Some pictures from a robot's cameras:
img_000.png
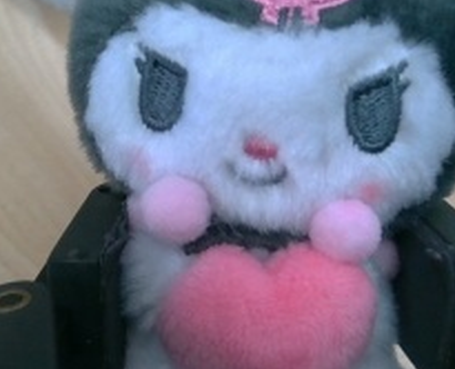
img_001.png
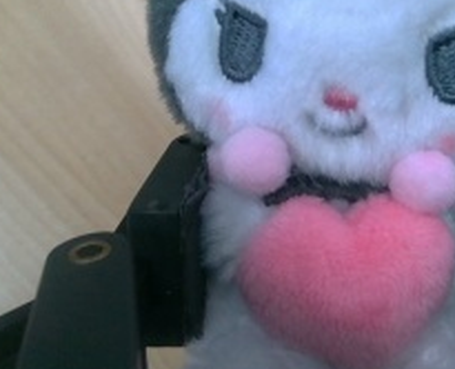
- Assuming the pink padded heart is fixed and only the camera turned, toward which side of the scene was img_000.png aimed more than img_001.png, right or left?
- Right.
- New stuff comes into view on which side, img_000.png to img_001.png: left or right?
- Left.
